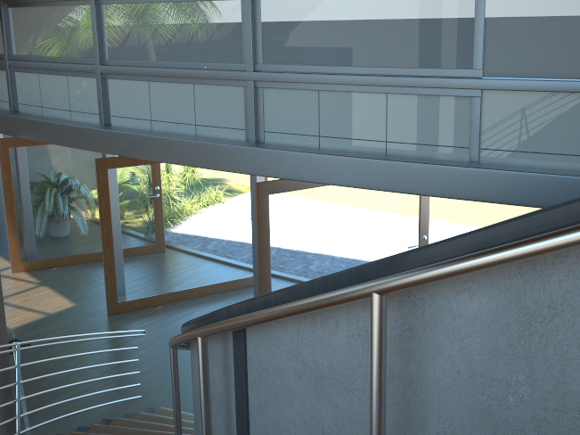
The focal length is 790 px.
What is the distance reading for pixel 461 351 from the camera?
6.04 ft

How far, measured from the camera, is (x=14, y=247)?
452 inches

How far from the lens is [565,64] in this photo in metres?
6.51

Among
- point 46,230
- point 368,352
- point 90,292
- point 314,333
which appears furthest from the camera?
point 46,230

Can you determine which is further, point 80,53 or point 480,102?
point 80,53

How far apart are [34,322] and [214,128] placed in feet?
11.0

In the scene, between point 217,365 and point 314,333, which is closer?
point 314,333

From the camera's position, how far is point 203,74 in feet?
28.2

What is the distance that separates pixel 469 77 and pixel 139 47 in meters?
4.17

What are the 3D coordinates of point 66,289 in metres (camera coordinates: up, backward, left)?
(-0.98, -10.82, 3.06)

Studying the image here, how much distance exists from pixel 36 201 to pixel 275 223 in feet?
16.1

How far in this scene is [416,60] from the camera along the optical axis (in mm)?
7182

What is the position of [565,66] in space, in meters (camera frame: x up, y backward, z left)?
(1.25, -6.52, -2.28)

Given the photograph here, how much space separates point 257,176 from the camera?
849 centimetres

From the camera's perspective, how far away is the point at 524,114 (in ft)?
22.2

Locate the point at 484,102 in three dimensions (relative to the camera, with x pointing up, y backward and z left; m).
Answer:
(1.01, -6.93, -1.71)

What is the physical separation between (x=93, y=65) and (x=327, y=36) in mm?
3552

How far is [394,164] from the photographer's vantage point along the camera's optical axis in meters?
7.21

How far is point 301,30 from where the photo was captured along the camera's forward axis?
7.79 metres

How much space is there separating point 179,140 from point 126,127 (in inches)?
51.0

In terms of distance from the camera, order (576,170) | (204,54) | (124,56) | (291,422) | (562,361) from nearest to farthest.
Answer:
(562,361), (291,422), (576,170), (204,54), (124,56)

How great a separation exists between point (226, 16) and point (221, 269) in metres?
3.57

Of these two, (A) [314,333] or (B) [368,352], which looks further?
(A) [314,333]
